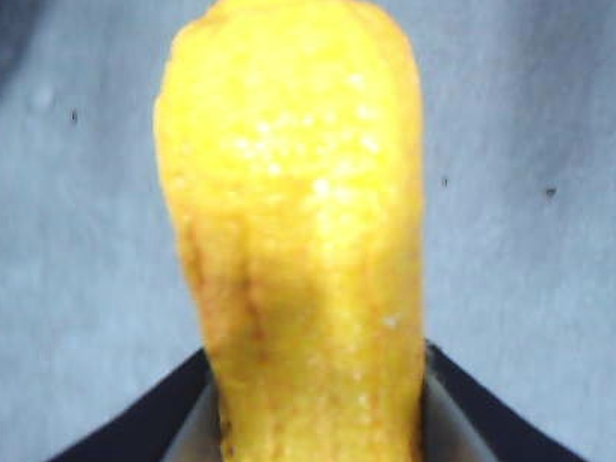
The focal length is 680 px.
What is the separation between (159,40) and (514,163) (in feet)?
0.65

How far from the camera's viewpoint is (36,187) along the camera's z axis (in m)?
0.37

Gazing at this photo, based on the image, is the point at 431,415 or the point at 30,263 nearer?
the point at 431,415

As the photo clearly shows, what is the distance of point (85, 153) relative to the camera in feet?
1.21

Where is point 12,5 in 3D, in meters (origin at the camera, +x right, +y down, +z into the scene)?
(-0.158, -0.121, 0.370)

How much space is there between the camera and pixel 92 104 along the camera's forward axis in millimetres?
367

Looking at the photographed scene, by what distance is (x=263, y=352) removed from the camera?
0.15 m

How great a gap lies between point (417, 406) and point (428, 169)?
0.668ft

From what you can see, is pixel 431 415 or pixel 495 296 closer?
pixel 431 415

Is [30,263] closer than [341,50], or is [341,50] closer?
[341,50]

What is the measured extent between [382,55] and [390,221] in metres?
0.03

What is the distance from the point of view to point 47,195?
370 mm

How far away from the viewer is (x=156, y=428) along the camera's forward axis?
12.6 centimetres

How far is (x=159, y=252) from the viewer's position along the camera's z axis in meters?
0.36

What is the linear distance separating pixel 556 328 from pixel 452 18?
16.9 cm

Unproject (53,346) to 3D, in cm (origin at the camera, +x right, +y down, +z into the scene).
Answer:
(-13.6, 6.2, 37.0)

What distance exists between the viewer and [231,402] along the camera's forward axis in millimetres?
161

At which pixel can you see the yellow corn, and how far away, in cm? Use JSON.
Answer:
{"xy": [299, 275], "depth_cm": 14.5}
